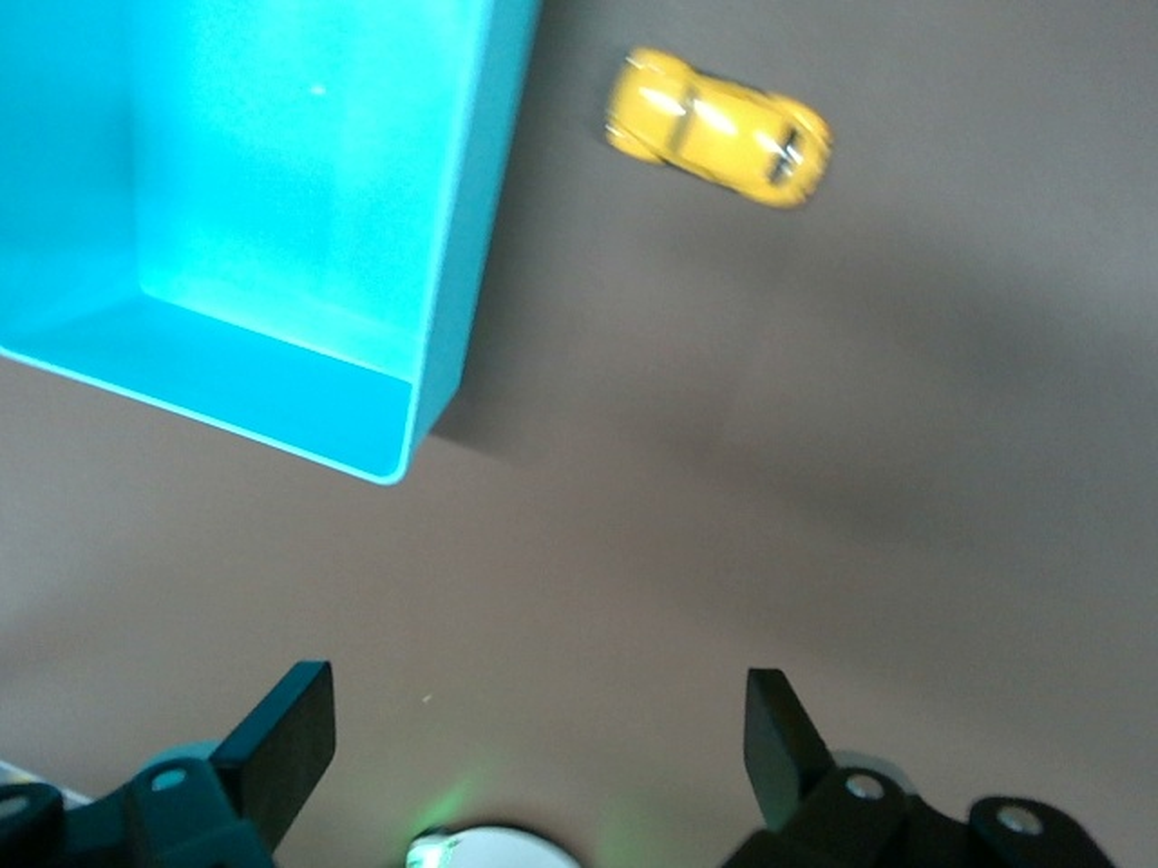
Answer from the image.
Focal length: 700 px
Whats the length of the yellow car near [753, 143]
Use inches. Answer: It's 4.3 in long.
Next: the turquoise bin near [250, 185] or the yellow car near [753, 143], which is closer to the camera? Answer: I'd say the yellow car.
